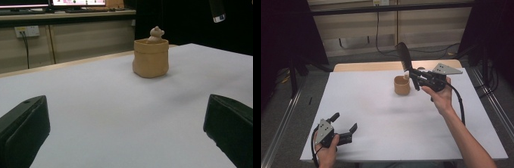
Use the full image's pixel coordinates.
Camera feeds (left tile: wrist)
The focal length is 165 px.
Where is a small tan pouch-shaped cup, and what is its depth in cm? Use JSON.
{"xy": [151, 57], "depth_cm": 35.6}
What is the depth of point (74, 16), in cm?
137.0
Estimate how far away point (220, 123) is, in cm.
7.6
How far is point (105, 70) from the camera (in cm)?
42.5
